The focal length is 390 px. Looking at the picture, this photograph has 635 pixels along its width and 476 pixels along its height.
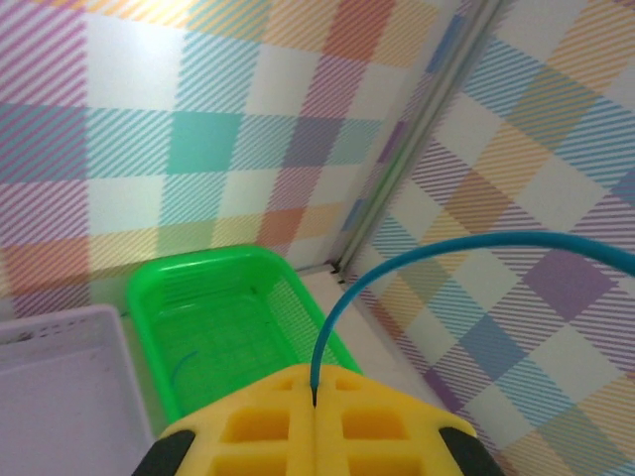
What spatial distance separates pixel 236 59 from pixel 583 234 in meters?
0.51

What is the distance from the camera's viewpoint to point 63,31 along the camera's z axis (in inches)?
12.90

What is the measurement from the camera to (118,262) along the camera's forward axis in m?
0.54

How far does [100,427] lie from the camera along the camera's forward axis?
0.48 m

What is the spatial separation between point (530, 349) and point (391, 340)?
262mm

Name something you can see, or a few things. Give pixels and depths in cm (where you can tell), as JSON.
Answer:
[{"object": "green basket", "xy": [213, 273], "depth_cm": 64.2}, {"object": "blue cable", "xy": [394, 262]}]

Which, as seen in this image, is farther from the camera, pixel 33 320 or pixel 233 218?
pixel 233 218

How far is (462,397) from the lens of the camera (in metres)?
0.72

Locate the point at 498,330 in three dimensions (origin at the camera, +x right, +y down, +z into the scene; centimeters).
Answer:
(31.3, 15.3, 64.9)

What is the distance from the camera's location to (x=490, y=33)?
1.914 feet

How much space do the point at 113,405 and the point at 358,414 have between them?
540 millimetres

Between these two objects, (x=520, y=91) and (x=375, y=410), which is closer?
(x=375, y=410)

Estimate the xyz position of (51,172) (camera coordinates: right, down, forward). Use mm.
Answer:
(-273, -71, 404)

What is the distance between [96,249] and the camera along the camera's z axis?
507 mm

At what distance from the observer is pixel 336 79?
20.89 inches

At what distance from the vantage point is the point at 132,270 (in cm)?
57.0

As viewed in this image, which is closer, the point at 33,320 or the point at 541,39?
the point at 33,320

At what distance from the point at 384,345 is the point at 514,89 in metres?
0.50
